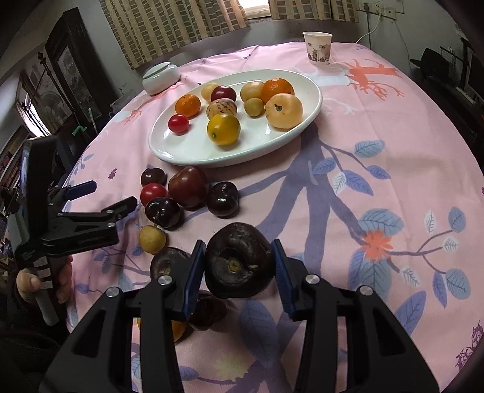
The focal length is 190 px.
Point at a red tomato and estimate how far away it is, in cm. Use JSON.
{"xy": [178, 123], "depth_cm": 25.2}
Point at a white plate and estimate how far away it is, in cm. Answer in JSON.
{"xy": [259, 138], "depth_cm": 21.1}
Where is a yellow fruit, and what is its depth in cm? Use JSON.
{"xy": [222, 127], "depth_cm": 19.1}
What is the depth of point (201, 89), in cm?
31.4
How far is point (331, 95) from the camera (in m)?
0.235
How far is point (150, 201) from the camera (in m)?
0.168
